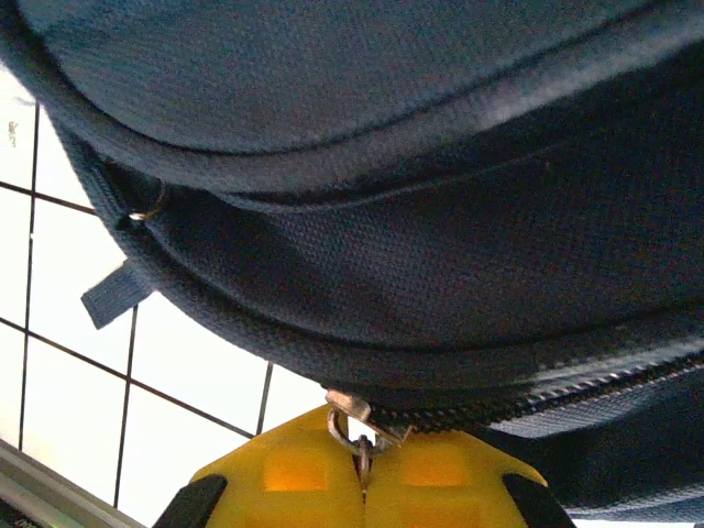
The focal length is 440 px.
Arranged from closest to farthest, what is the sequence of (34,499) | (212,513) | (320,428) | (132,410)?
(212,513) < (320,428) < (132,410) < (34,499)

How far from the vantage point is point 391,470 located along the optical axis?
65mm

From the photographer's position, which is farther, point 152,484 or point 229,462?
point 152,484

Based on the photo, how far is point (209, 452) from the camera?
0.260m

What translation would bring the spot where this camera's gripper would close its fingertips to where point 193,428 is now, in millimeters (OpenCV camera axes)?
(-99, 63, 170)

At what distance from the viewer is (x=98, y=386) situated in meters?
0.290

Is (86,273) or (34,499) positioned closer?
(86,273)

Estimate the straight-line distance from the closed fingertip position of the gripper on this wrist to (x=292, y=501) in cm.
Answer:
3.7

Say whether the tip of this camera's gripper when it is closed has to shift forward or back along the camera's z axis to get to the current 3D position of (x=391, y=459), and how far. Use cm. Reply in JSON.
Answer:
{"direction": "back", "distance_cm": 2.5}

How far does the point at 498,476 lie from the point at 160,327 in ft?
0.798

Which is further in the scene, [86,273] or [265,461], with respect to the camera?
[86,273]

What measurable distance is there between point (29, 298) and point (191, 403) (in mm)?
152

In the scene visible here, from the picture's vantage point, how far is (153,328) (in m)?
0.264

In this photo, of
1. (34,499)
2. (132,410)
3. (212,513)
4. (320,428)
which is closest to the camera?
(212,513)

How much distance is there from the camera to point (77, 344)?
292 millimetres

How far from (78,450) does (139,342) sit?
10.9cm

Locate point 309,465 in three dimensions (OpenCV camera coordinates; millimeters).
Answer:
(-7, 31, 69)

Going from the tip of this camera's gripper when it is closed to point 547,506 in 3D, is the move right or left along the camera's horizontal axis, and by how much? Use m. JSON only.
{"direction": "right", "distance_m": 0.023}

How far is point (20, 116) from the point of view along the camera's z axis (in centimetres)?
28.6

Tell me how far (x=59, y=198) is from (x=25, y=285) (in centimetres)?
7.5

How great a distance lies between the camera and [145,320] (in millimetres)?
266

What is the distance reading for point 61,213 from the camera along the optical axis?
0.283 m

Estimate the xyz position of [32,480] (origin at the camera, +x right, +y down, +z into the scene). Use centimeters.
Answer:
(-24.7, 16.3, 33.3)

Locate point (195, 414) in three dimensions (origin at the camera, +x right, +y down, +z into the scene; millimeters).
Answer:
(-94, 88, 261)

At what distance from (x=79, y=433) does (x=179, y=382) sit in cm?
10.8

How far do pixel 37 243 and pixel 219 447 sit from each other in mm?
188

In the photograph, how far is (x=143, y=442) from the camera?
0.920 ft
